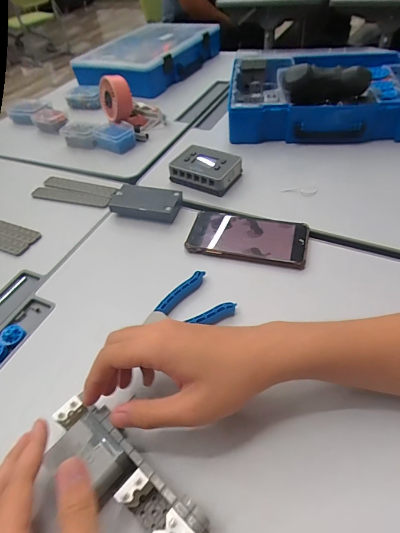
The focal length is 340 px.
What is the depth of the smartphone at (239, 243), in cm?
46.6
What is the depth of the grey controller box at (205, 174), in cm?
56.3
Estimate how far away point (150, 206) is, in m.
0.509
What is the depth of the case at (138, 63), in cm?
92.4
